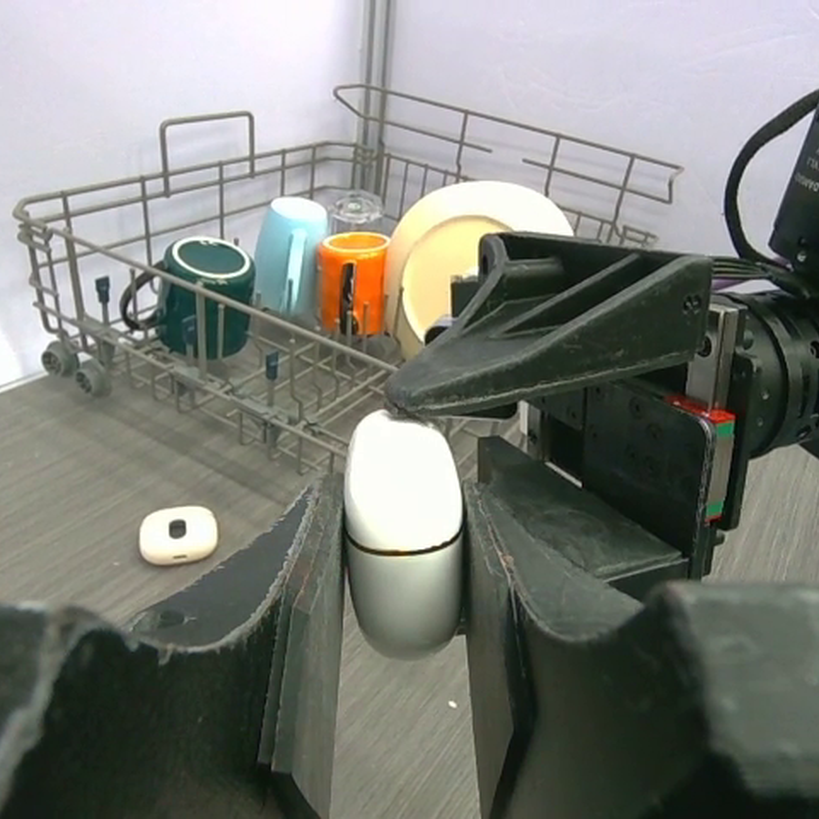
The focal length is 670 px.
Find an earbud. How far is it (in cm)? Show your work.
Position in the image: (405, 499)
Edge pixels: (404, 418), (404, 657)
Apparent size = 657 − 418 = 239 px
Physical size ≈ 4.5 cm
Distance from the camera = focal length × physical size / apparent size = 670 × 4.5 / 239 = 12.6 cm
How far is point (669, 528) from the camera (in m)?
0.181
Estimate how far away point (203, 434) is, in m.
0.602
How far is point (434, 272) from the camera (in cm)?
62.0
